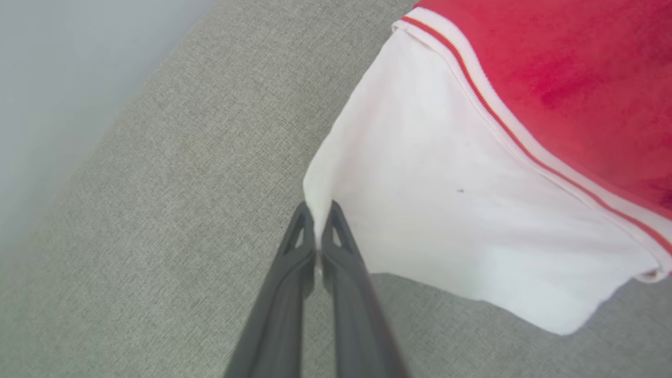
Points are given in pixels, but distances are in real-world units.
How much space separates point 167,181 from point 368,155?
128 millimetres

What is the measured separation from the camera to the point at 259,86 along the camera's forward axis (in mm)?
183

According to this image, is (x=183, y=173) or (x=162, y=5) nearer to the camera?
(x=183, y=173)

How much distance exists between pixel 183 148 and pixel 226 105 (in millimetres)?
40

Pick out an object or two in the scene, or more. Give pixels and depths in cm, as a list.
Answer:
- garment (485, 191): 14.4 cm

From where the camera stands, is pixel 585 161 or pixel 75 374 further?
pixel 75 374

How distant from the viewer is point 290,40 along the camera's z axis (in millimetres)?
187

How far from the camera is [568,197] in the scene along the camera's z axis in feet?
0.447

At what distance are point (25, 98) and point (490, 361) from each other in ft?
1.515

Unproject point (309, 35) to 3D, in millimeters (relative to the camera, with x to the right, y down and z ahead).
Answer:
(-17, -99, 185)

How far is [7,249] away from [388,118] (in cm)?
29.0

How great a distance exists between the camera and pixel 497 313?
0.140 metres

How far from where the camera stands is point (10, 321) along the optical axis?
18.2cm

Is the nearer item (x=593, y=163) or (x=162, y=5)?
(x=593, y=163)

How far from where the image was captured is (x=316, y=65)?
178 mm

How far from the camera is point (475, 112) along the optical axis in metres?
0.156

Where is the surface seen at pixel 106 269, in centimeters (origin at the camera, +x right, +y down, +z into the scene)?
(-14.6, 5.1, 17.5)

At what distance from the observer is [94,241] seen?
0.181m
